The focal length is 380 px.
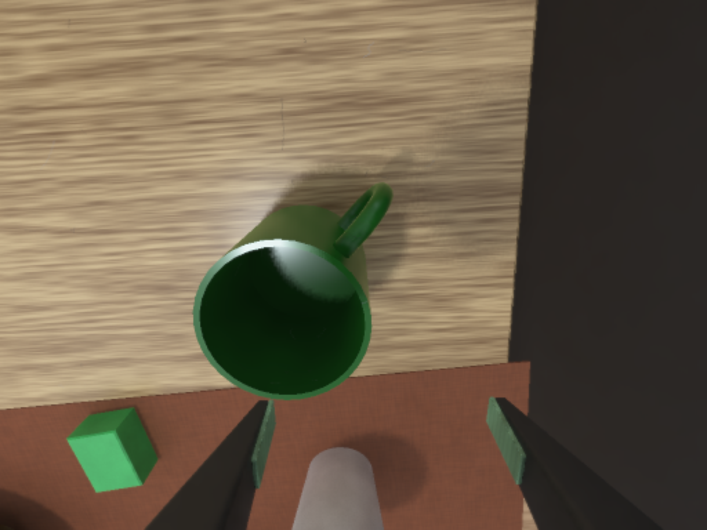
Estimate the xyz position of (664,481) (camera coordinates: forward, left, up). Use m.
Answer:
(0.517, -0.429, -0.298)

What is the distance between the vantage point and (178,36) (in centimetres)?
21.0

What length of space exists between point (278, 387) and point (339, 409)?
0.382 feet

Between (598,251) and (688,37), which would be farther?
(598,251)

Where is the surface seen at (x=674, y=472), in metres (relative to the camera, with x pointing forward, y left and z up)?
(0.500, -0.428, -0.277)

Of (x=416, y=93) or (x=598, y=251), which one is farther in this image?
(x=598, y=251)

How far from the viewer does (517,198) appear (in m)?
0.239

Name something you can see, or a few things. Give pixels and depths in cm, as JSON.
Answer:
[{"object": "mug", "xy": [292, 300], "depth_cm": 25.7}, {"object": "block", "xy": [113, 450], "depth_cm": 26.9}]

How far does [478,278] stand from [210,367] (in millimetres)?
205

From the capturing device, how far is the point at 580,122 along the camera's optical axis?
66.2 centimetres

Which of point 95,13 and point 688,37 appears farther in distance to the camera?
point 688,37

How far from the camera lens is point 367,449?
302mm

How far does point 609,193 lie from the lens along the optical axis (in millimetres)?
597

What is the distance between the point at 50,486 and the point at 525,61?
475 millimetres

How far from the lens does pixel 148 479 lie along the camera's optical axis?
0.312 m

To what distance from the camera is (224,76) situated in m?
0.217

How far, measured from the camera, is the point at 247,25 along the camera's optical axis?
0.685 feet

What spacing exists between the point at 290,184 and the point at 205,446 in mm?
222
